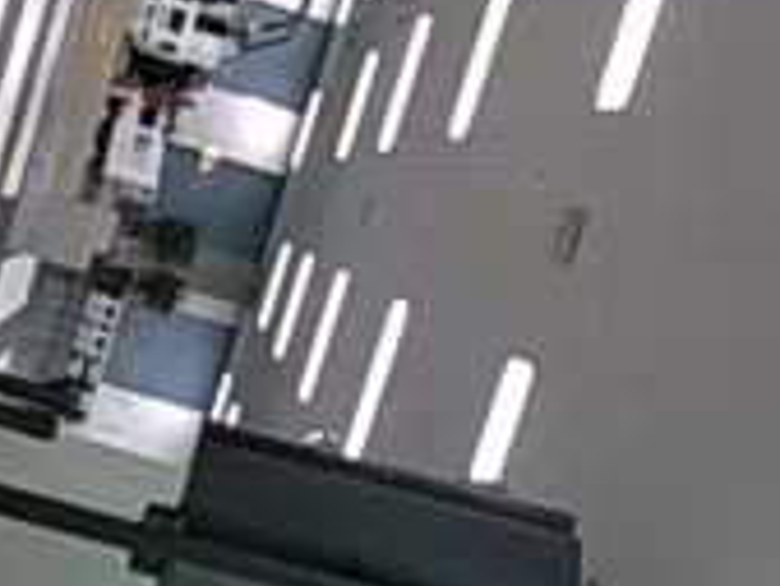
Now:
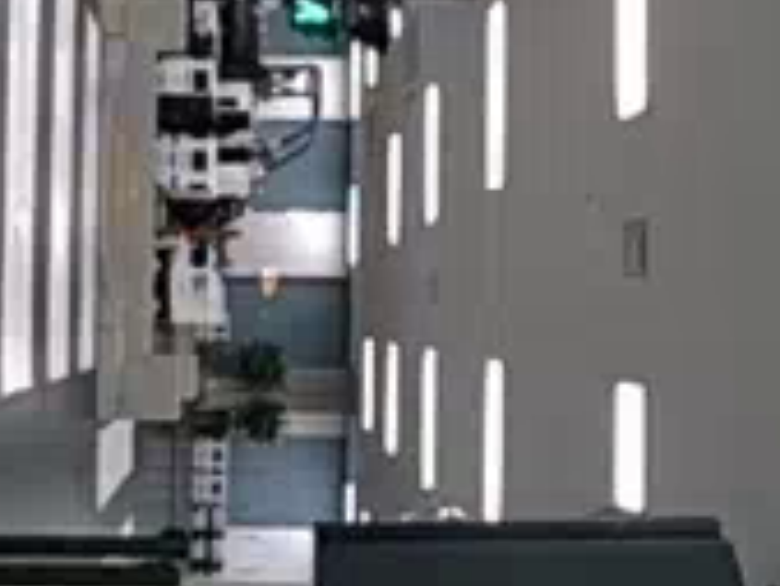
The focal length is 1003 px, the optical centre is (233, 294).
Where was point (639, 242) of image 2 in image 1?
[575, 230]
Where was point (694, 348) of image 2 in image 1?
[592, 347]
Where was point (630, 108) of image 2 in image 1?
[609, 101]
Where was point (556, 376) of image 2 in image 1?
[455, 334]
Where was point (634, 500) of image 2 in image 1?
[492, 469]
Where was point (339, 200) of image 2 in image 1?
[299, 100]
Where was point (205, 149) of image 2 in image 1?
[185, 12]
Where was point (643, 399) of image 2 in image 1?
[531, 379]
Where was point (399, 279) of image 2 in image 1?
[335, 194]
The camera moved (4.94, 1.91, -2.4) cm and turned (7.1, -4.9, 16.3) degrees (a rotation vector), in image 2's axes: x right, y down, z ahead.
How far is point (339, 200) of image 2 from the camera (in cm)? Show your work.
Match in image 1: (299, 100)
Lens distortion: small
Corrected for the turn = (299, 100) rotated by (-7.1, 4.9, -16.3) degrees = (344, 201)
Shift in x = 344 - 339 = 5 px, too small to triangulate
Depth ~ 898.4 cm
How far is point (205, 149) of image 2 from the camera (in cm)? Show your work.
Match in image 1: (185, 12)
Lens distortion: small
Corrected for the turn = (185, 12) rotated by (-7.1, 4.9, -16.3) degrees = (212, 153)
Shift in x = 212 - 205 = 7 px, too small to triangulate
Depth ~ 717.3 cm
